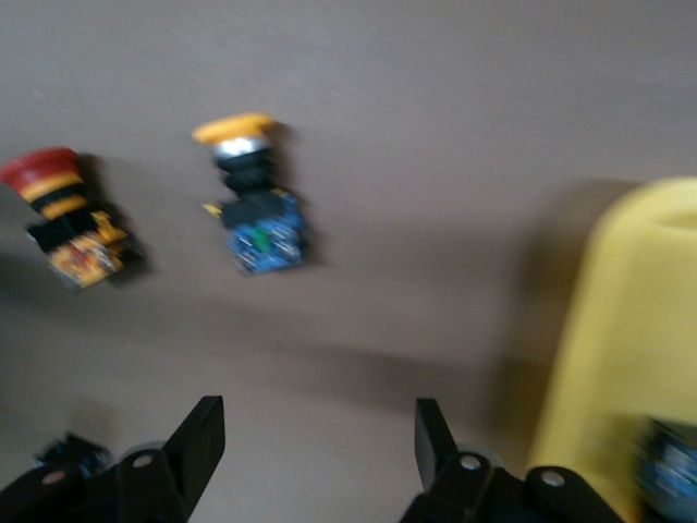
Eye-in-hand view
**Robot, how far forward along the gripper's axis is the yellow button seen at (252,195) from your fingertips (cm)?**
Roughly 5.5 cm

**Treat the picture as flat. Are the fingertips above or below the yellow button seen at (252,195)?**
Below

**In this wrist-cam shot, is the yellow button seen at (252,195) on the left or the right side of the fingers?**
Left

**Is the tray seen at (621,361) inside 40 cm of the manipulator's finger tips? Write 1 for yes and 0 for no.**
1

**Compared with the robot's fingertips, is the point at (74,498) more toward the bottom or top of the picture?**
Bottom

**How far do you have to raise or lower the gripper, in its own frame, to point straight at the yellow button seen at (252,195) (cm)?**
Up: 8.7 cm

